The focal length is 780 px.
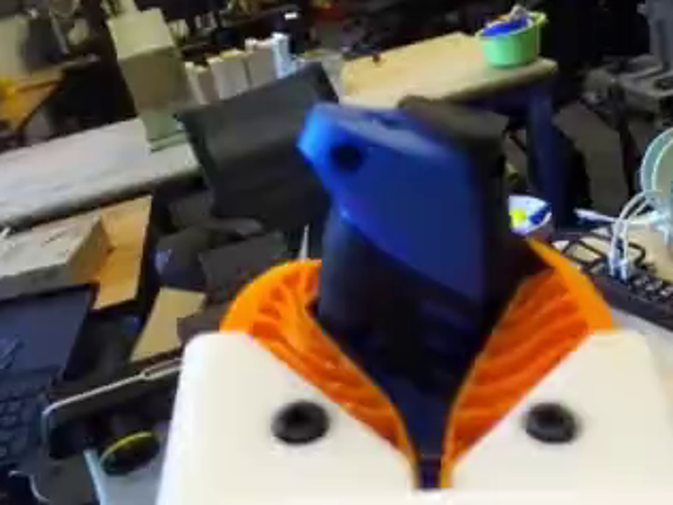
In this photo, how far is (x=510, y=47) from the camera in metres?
2.09

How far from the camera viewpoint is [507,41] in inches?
81.90

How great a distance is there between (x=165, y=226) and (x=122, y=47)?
0.75 m

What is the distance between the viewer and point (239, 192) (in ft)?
6.21

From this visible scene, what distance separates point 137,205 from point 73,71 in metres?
2.89

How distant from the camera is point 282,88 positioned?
1992mm

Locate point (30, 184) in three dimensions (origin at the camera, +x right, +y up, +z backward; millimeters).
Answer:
(-832, 191, -2227)

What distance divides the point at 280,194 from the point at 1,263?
63.5cm

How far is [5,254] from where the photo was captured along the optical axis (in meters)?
1.55

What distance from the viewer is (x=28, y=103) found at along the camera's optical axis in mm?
4188

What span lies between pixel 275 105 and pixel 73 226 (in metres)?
0.59

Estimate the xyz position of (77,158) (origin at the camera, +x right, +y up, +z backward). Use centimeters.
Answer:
(-76.0, 28.1, -238.5)

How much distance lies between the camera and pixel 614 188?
3134 millimetres

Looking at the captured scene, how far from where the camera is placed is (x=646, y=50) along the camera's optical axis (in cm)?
419.5

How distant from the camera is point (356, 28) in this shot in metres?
4.59

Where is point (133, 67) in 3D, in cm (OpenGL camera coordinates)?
(-58.4, 53.9, -229.3)

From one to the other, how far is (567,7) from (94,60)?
8.498 feet

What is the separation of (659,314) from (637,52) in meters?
3.96
